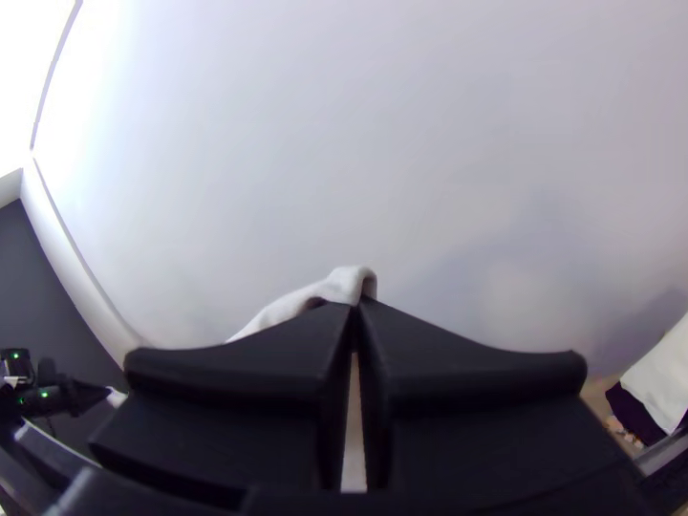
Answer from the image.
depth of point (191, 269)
~705 mm
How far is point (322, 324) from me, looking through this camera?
~74 mm
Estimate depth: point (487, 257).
~459 mm
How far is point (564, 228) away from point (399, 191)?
~250 mm
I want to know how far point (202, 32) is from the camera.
~402 mm
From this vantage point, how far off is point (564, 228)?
~393 mm
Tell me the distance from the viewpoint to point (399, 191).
~454 mm
